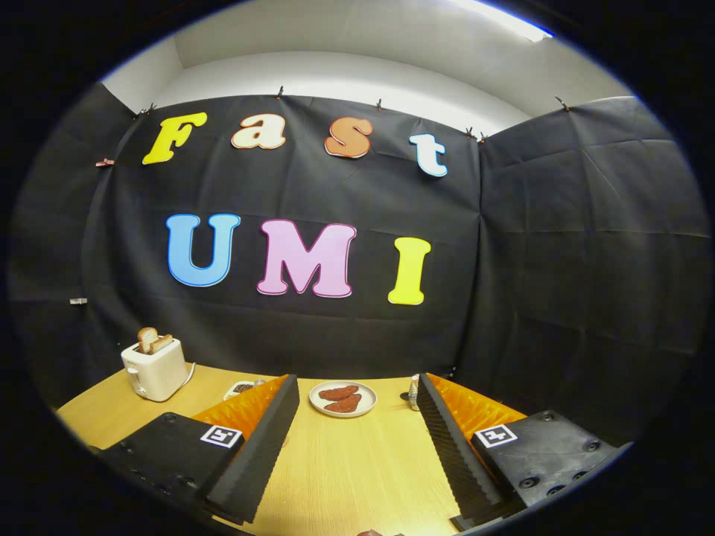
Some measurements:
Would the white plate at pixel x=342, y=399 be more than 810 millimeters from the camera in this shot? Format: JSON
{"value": false}

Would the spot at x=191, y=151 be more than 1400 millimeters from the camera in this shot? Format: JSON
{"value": false}

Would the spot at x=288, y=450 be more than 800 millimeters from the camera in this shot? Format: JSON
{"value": false}

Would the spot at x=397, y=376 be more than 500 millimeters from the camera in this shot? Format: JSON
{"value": true}

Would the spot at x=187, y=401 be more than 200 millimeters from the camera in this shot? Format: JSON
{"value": true}

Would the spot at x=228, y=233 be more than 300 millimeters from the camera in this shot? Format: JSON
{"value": true}

